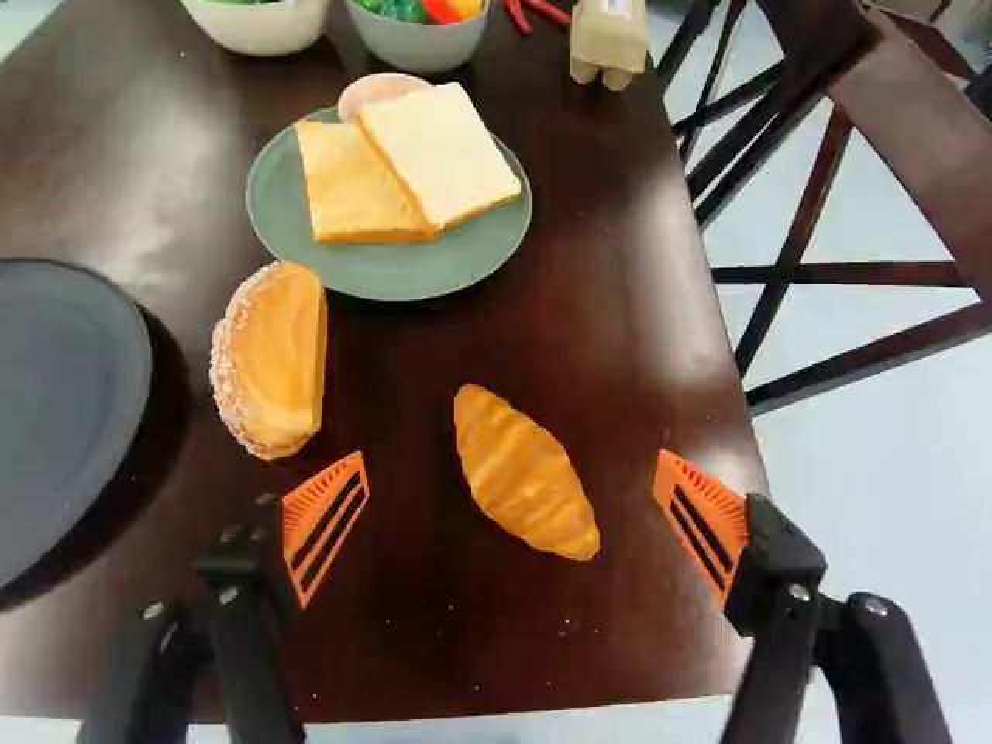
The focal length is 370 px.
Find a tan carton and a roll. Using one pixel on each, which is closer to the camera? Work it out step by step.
Tan carton: pixel (608, 36), depth: about 42.5 cm
Roll: pixel (272, 358), depth: about 22.7 cm
Depths: 22.7 < 42.5
Closer to the camera: roll
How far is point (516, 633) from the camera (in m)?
0.238
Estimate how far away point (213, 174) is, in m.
0.343
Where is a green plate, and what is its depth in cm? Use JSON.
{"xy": [371, 275], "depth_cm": 32.0}
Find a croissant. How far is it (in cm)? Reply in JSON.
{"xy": [524, 475], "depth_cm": 23.3}
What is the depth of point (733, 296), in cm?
135.1
